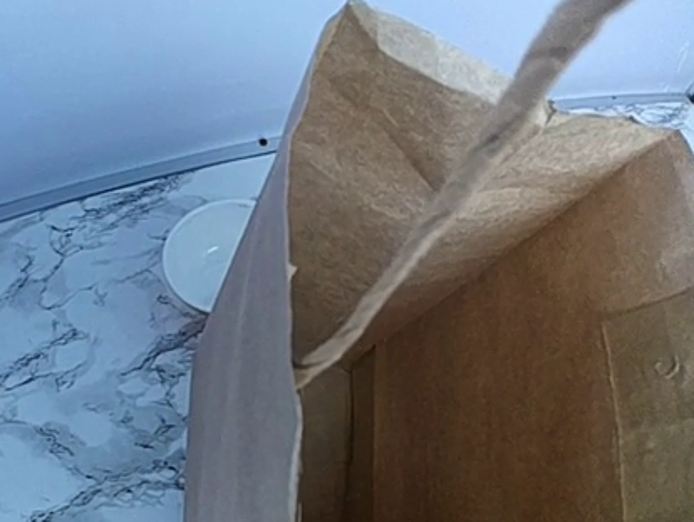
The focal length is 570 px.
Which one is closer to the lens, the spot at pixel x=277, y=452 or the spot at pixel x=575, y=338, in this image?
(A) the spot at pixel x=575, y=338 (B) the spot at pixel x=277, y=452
B
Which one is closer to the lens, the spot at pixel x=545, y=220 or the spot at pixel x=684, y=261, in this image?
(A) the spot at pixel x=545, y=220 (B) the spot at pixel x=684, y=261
B
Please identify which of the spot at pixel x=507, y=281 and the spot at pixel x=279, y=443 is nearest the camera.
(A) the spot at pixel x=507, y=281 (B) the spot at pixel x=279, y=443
B
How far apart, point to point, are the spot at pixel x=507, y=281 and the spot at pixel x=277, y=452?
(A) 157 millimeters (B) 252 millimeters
A
